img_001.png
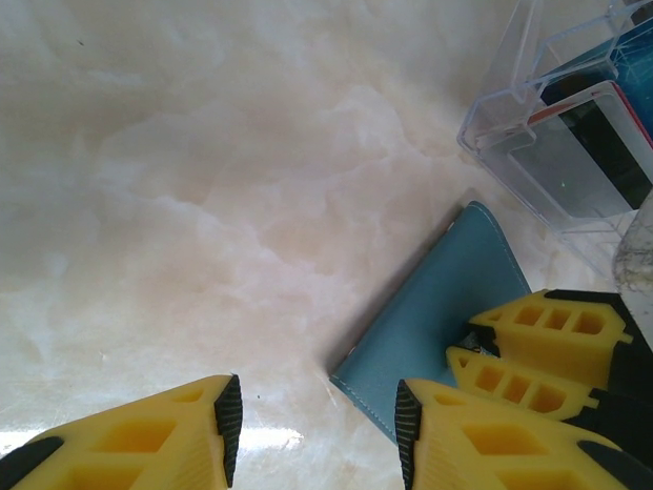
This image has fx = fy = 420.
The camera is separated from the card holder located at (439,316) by 183 millimeters.
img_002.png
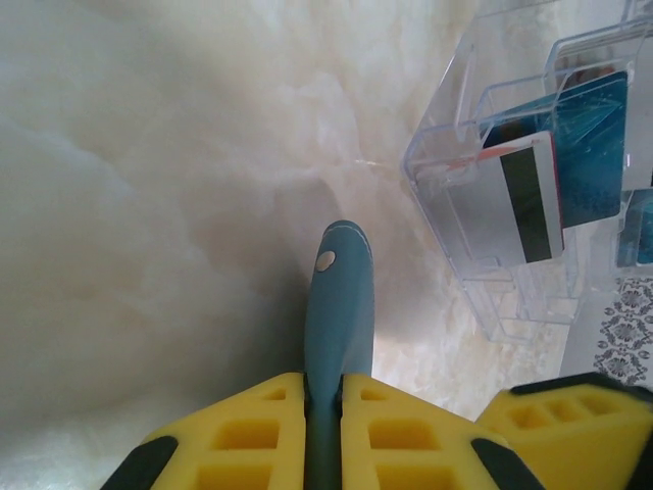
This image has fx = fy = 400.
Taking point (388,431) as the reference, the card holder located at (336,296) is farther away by 29 millimeters.
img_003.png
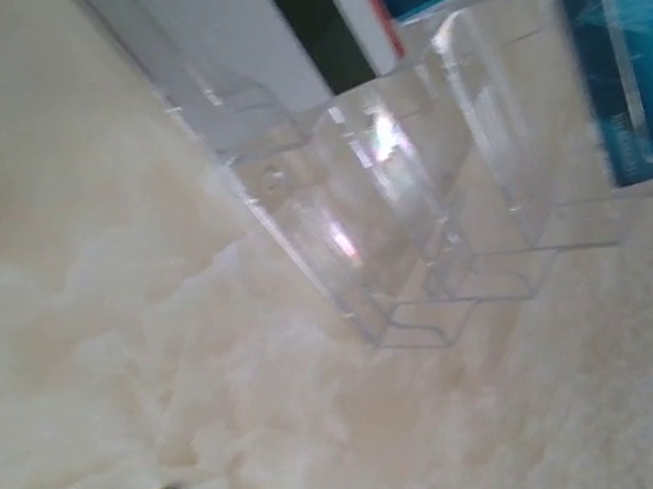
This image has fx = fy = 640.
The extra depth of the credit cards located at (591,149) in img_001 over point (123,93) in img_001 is 63 millimeters.
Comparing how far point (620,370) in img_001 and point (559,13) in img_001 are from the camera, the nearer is point (620,370) in img_001.
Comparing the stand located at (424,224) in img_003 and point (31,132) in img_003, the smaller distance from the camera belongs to point (31,132) in img_003.
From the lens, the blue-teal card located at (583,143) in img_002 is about 172 millimeters away.
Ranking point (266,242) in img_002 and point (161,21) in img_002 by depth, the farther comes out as point (266,242) in img_002.
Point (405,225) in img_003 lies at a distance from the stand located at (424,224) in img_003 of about 14 millimeters.
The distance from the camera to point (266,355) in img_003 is 199 millimeters.
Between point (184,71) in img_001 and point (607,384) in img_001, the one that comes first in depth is point (184,71) in img_001.
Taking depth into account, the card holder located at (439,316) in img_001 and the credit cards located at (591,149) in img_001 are 99 millimeters apart.
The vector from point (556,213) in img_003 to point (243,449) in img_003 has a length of 248 millimeters.
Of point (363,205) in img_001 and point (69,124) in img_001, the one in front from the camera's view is point (69,124) in img_001.
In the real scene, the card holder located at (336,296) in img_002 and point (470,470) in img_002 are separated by 51 millimeters, point to point.
